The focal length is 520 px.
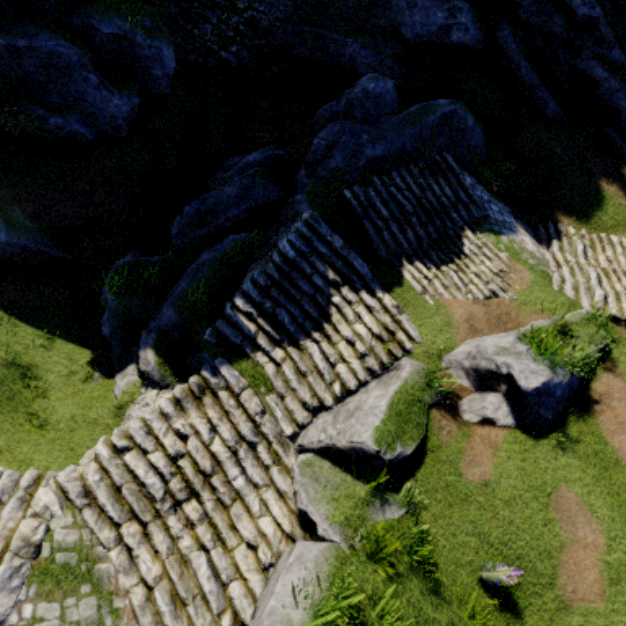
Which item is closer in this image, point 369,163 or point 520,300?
point 520,300

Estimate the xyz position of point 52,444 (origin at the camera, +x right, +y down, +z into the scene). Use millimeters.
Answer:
(-4910, 2413, 9833)

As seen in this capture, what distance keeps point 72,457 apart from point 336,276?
6.67 metres

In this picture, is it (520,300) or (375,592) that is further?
(520,300)

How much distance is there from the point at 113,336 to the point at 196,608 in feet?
19.4

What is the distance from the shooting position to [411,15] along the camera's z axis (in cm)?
1657

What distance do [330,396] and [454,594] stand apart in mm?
3974

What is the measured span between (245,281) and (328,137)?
636 cm

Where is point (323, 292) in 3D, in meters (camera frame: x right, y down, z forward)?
(0.22, -0.54, 12.23)

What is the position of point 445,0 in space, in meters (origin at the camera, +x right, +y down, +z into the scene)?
(4.34, -10.28, 16.35)

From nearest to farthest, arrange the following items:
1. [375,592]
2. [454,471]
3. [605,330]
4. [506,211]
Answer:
[375,592] → [454,471] → [605,330] → [506,211]

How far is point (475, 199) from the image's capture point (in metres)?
15.2

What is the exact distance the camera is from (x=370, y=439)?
31.4 feet

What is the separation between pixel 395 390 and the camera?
10.8 metres

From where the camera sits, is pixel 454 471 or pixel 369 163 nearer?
pixel 454 471

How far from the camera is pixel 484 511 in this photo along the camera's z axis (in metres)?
10.4

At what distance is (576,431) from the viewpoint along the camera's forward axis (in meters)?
11.6

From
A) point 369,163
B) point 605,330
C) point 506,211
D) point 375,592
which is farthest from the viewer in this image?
point 506,211

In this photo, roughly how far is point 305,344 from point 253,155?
7.40 meters

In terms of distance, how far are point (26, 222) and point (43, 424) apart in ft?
20.4

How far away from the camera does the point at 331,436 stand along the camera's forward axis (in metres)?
10.2

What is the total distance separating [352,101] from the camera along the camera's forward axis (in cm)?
1515

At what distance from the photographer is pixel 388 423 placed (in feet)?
33.1
